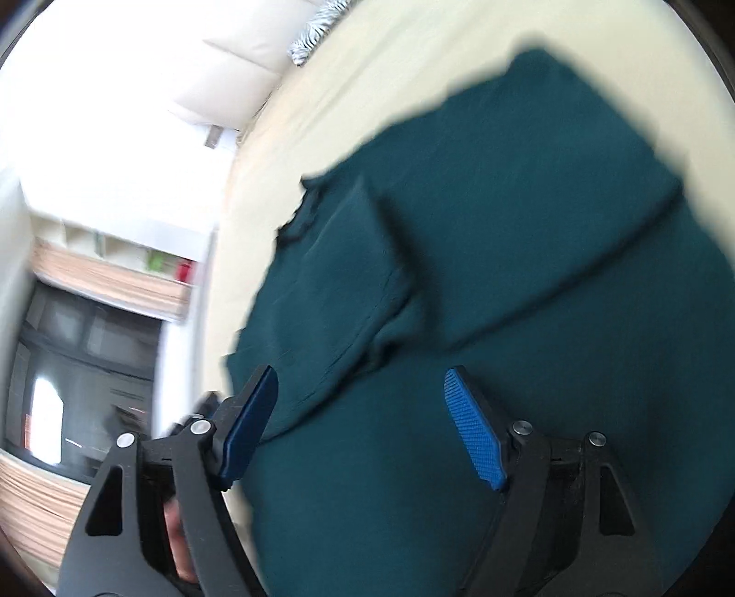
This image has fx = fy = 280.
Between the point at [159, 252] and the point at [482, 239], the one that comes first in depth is the point at [482, 239].
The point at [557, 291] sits 0.1 m from the camera.
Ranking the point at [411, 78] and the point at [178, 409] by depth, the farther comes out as the point at [178, 409].
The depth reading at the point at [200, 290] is 1.5 m.
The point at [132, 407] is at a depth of 1.6 m.
